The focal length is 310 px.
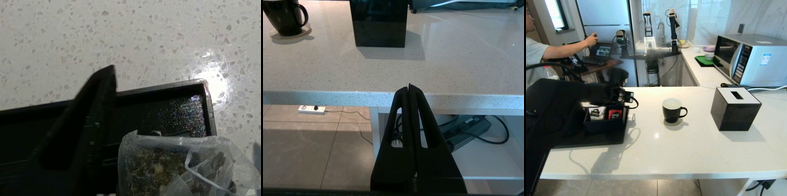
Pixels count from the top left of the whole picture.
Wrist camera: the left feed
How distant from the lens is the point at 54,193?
2.96 inches

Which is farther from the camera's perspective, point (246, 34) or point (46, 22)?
point (46, 22)

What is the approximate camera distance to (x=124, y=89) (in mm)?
218

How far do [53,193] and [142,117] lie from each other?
13.4 centimetres

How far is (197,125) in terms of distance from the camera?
0.639ft

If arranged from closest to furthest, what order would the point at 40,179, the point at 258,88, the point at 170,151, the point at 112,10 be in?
the point at 40,179 → the point at 170,151 → the point at 258,88 → the point at 112,10

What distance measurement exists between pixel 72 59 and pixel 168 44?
0.07 metres

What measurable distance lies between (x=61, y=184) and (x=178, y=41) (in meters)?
0.16

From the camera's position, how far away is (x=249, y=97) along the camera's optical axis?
193 millimetres

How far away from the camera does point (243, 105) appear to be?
194 millimetres

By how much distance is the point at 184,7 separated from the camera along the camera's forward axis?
215 millimetres

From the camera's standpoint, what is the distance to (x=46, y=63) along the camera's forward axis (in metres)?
0.24

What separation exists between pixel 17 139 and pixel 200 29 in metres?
0.15

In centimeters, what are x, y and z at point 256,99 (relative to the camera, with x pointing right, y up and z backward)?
(8.3, -0.1, -19.2)

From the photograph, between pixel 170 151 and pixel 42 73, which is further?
pixel 42 73

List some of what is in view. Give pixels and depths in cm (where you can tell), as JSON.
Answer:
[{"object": "black organiser box", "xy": [156, 90], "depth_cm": 20.1}, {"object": "tea bag", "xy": [176, 187]}]

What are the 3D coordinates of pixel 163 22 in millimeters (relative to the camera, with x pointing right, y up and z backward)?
(24, 55, -217)

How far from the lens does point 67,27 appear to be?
0.779ft
